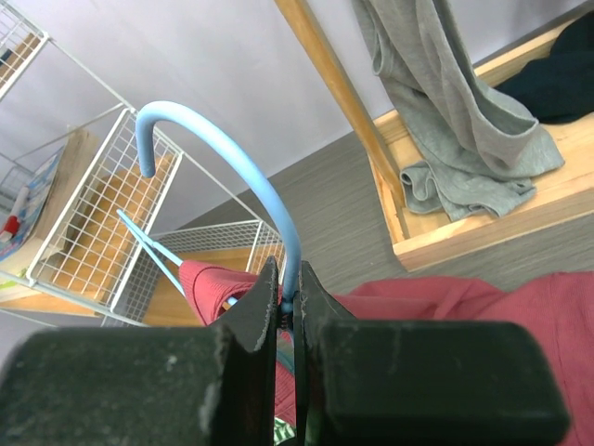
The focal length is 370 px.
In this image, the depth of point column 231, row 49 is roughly 20.7 inches.
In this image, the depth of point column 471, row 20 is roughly 21.1 inches.
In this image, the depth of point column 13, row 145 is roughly 23.7 inches.
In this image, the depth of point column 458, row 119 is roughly 12.7 inches.
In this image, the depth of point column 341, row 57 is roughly 21.8 inches.
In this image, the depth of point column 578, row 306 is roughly 12.9 inches.
